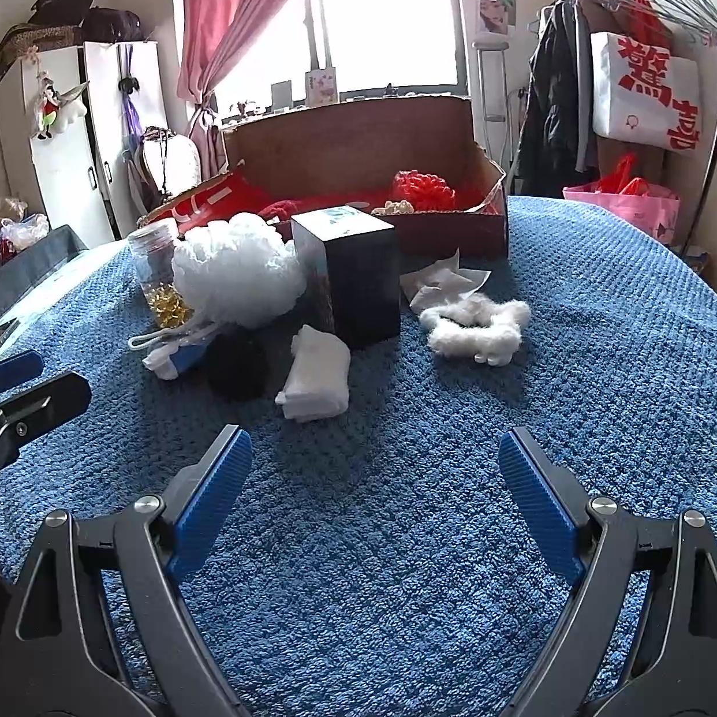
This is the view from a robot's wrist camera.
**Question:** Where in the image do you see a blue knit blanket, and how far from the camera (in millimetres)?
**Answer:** (x=607, y=342), 178mm

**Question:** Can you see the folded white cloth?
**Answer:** Yes

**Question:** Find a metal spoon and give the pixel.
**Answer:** Not in view

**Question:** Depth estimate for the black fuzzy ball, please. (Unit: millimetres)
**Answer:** ~166mm

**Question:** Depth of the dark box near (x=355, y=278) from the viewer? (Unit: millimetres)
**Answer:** ~179mm

